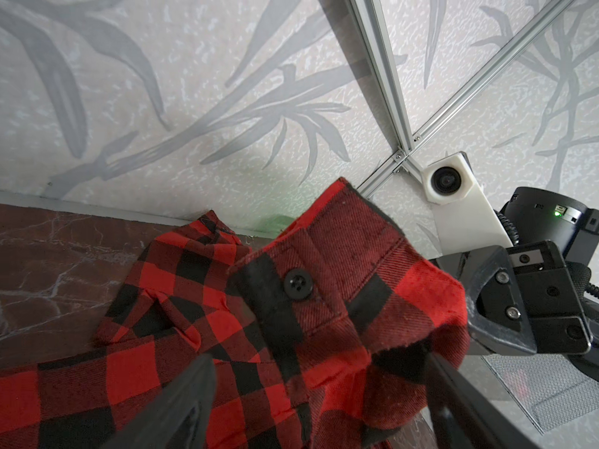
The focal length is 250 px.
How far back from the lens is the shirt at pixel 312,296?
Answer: Roughly 10.2 centimetres
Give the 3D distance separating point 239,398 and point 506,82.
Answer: Roughly 85.8 centimetres
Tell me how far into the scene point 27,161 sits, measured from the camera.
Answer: Roughly 27.6 centimetres
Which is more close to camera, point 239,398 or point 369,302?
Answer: Point 369,302
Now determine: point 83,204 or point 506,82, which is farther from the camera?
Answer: Point 506,82
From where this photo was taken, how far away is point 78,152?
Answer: Roughly 29.5 centimetres
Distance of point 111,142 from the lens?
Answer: Roughly 30.6 centimetres
